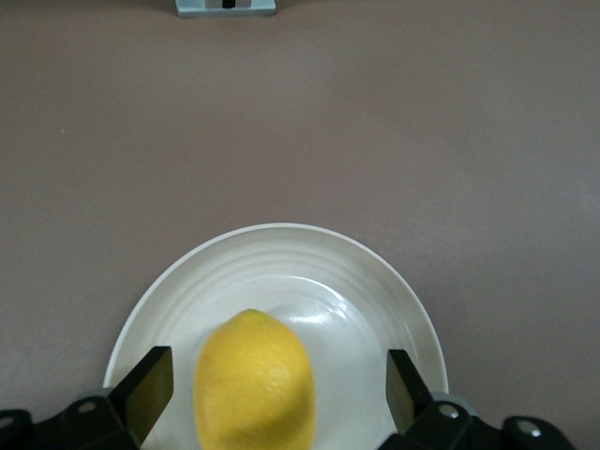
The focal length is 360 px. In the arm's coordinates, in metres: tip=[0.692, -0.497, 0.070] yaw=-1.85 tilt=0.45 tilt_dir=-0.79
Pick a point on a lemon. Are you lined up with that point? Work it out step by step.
Lemon: pixel (253, 380)
Spot straight below the gripper: (278, 365)
Gap right in the picture ≈ -0.011 m
Gap up in the picture ≈ -0.005 m
Picture right, in the arm's axes = (cos(yaw), sin(yaw)) = (cos(-1.85), sin(-1.85)) = (-0.276, -0.961)
Picture up, in the arm's axes = (-sin(yaw), cos(yaw)) = (0.961, -0.276)
Move = gap right × picture right + gap up × picture up = -0.011 × (-0.276, -0.961) + (-0.005) × (0.961, -0.276) = (-0.002, 0.012) m
New position = tip + move = (0.692, -0.497) + (-0.002, 0.012) = (0.690, -0.485) m
Distance to move = √((-0.002)² + 0.012²) = 0.012 m
Lined up (within 0.02 m)? 0.012 < 0.02, so yes
